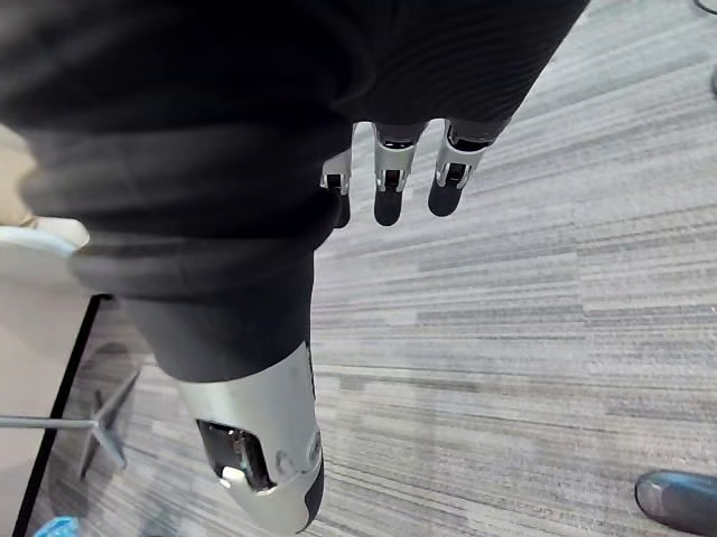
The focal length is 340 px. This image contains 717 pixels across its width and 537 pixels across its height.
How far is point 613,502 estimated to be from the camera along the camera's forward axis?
43.3cm

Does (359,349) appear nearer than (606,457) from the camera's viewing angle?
No

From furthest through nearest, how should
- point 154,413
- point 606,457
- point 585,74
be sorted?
point 154,413 → point 585,74 → point 606,457

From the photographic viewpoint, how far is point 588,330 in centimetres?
50.4

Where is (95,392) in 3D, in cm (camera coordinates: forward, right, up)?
(145.3, -110.3, -48.3)

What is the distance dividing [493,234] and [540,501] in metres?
0.427

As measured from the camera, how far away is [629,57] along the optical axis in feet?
1.919

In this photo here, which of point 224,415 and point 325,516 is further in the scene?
point 325,516

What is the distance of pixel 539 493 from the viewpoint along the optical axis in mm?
479

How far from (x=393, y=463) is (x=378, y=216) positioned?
1.783ft

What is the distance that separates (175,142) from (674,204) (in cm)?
67.5

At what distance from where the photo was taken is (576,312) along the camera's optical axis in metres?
0.519

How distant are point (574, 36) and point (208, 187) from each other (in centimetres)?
88.7

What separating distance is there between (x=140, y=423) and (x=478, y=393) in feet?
3.791

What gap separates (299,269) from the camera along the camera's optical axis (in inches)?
2.51

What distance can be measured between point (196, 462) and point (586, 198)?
1.089 m

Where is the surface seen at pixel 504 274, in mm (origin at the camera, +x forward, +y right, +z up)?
(592, 270, 11)

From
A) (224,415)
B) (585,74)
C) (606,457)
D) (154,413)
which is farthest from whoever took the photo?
(154,413)

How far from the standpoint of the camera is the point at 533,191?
0.610m

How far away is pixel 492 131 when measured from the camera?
0.106m

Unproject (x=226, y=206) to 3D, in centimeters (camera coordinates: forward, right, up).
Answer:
(5.0, -1.8, 1.1)

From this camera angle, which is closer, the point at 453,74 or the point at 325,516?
the point at 453,74

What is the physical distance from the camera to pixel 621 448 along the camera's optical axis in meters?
0.446
